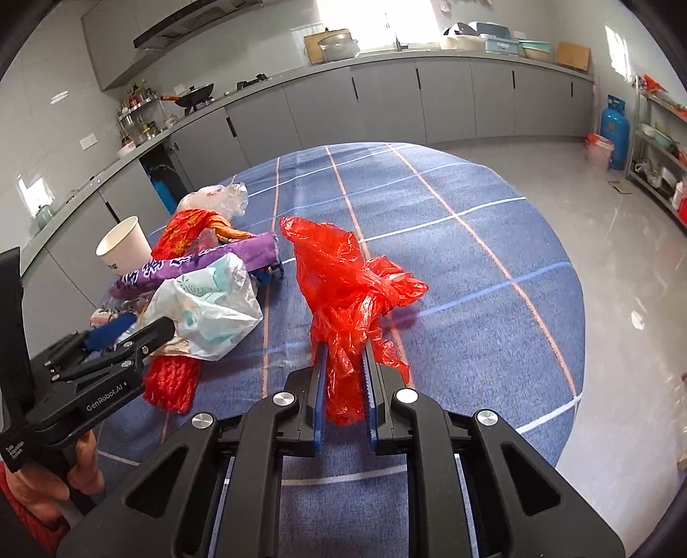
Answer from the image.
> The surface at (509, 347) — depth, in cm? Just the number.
12.8
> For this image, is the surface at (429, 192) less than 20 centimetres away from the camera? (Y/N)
N
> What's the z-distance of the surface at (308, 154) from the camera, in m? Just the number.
0.421
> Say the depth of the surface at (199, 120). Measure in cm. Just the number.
130.3
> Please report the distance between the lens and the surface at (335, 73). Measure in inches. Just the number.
48.9
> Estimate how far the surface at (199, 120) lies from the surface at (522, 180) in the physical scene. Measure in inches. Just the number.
81.2
